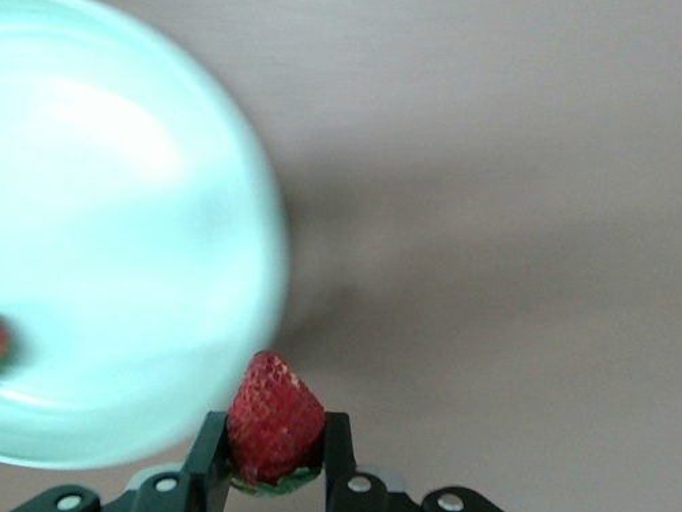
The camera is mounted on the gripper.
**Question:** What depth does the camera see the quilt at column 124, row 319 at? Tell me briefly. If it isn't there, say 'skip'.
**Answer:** skip

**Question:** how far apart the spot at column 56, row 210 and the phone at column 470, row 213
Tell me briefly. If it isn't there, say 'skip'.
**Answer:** skip

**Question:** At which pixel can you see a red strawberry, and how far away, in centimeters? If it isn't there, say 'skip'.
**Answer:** column 273, row 414, 13.9 cm

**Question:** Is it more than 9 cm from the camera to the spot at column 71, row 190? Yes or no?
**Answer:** Yes

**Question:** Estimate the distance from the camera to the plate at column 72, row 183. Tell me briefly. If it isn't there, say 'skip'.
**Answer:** The depth is 21.5 cm.

